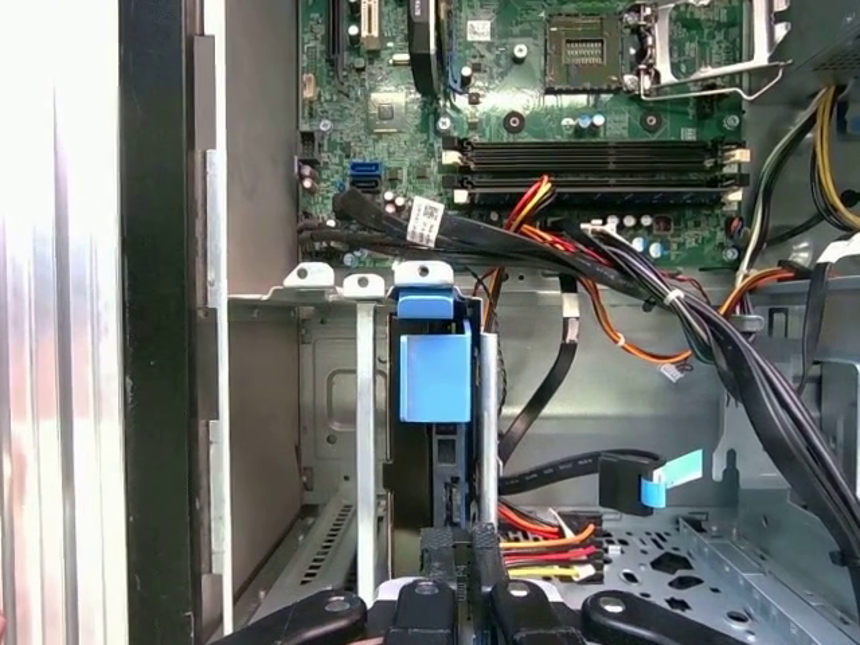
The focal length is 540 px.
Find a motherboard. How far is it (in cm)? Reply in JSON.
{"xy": [449, 101], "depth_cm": 29.5}
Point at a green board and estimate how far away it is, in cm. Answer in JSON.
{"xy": [405, 140], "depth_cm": 29.6}
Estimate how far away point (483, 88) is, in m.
0.294
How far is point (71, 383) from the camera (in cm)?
32.6
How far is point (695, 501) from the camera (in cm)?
31.1
